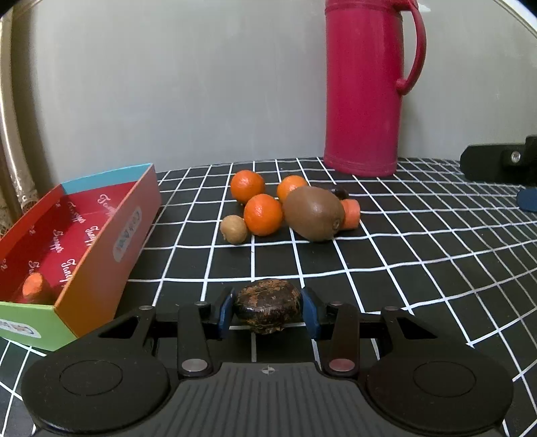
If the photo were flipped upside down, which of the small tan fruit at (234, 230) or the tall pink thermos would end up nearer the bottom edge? the tall pink thermos
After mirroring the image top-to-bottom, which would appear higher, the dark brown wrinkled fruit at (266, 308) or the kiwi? the dark brown wrinkled fruit
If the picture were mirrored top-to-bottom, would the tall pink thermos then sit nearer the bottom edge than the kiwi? yes
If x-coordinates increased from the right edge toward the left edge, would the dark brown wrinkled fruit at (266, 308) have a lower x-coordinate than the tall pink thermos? no
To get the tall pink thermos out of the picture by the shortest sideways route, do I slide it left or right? right
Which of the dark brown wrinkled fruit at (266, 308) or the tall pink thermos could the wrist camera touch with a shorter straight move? the dark brown wrinkled fruit
